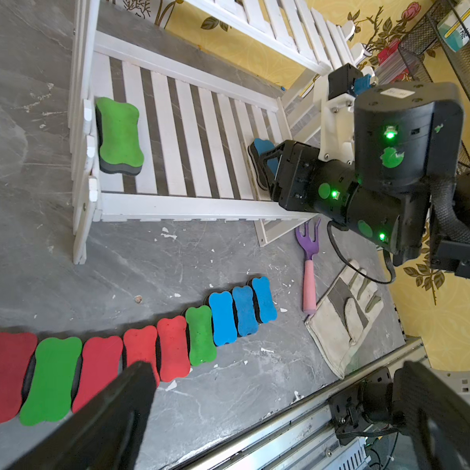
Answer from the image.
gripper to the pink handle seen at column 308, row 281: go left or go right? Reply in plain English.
Right, as far as I can tell.
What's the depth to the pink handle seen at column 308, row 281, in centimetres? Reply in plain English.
Roughly 53.4 cm from the viewpoint.
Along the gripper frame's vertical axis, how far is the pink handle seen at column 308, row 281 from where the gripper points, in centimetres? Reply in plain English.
The gripper should go 24.4 cm down.
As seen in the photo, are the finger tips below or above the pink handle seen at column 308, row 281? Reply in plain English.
In the photo, the finger tips are below the pink handle seen at column 308, row 281.
